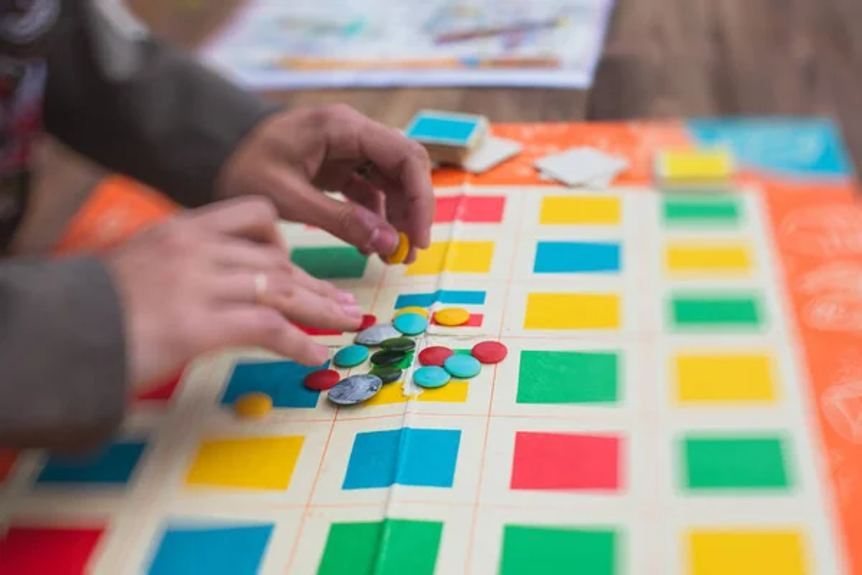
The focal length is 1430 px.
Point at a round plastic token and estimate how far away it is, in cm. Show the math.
Location: (355, 390)
Edge pixels: (329, 397), (382, 381)
Span in pixels = sqrt((382 - 329)^2 + (397 - 381)^2) = 55 px
Real span ≈ 2.0 cm
Distance = focal length * real span / span in pixels = 1430 * 2.0 / 55 = 52.0 cm
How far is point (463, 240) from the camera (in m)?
0.606
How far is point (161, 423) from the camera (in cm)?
51.7
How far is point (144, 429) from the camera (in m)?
0.515
